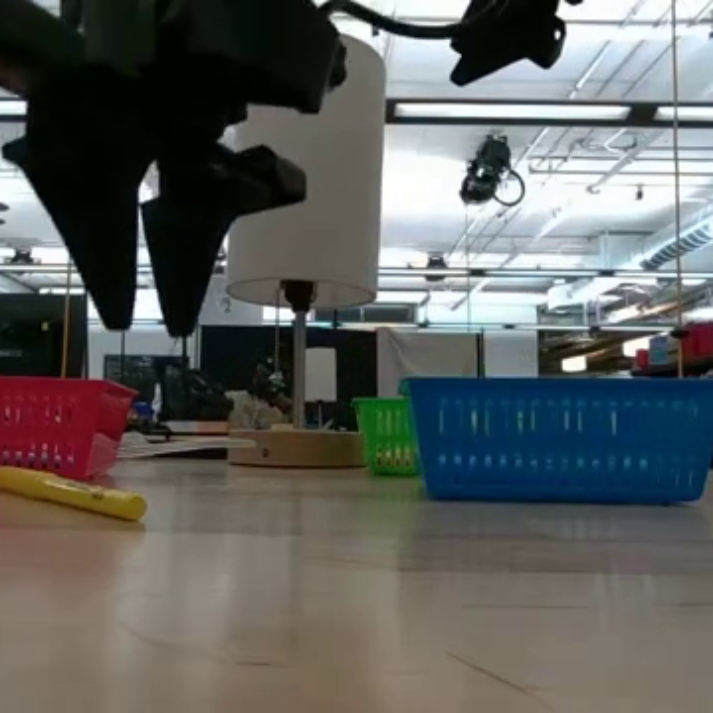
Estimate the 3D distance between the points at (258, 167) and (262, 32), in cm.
11.0
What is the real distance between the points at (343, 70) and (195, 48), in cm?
6.3
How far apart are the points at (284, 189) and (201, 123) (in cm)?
5.1
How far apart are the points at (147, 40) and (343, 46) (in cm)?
7.9
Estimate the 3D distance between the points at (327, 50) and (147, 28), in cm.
6.9
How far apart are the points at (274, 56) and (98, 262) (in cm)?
10.1
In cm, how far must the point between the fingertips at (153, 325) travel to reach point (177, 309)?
2.0
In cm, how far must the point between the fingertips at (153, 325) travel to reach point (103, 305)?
2.4
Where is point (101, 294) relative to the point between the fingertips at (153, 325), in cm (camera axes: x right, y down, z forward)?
-1.6, -1.2, -1.8
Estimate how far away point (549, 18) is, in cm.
47.7
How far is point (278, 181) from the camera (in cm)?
31.5
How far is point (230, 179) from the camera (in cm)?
28.6
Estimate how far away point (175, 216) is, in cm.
30.0
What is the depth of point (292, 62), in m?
0.235
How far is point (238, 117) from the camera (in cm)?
28.8
